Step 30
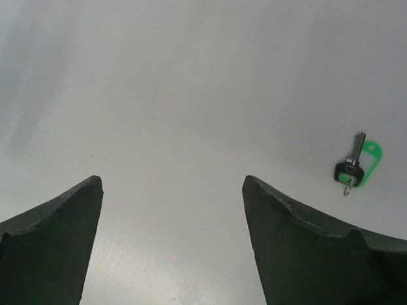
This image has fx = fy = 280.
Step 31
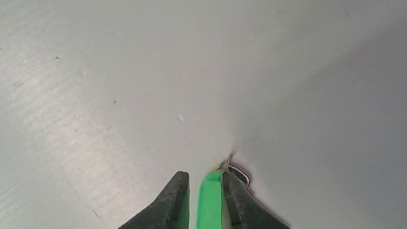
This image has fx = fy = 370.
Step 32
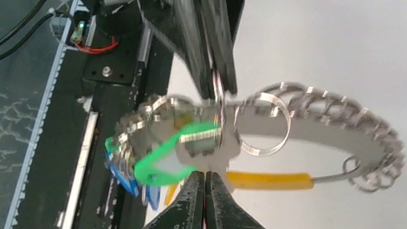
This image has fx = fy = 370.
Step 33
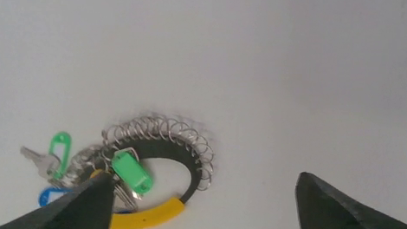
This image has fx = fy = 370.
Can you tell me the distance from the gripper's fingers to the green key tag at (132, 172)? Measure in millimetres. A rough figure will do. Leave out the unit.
236

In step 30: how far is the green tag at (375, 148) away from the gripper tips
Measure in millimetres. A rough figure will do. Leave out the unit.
223

